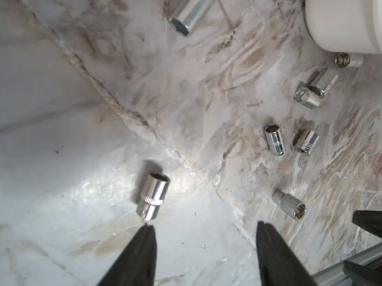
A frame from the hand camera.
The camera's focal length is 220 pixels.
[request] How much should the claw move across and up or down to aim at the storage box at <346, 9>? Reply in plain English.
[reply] Correction is 4.0 in right and 3.1 in up.
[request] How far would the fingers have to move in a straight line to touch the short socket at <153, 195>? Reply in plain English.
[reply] 2.2 in from the fingertips.
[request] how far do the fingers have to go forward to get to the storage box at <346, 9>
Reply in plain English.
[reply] About 4.4 in, forward only.
